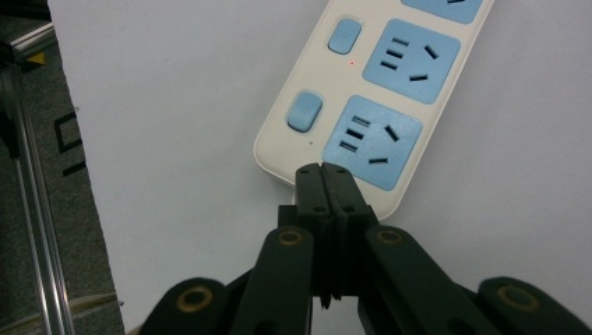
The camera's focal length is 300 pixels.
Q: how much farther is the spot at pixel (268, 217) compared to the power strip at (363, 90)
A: 2.6 centimetres
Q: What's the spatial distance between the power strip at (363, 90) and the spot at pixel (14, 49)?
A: 157.2 centimetres
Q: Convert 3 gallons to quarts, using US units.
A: 3 US gallons equal 12 US quarts.
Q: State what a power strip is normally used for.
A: It is used to plug several electrical devices into one power source.
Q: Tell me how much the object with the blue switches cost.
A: I can't tell its price from the photo.
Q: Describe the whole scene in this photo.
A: A dark robotic gripper reaches in from the bottom of the view toward a white power strip with light blue sockets and switches. The strip lies on a plain white surface. At the left edge, a metal rail and a dark grey floor are visible.
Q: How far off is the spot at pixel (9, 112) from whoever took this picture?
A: 111.6 centimetres
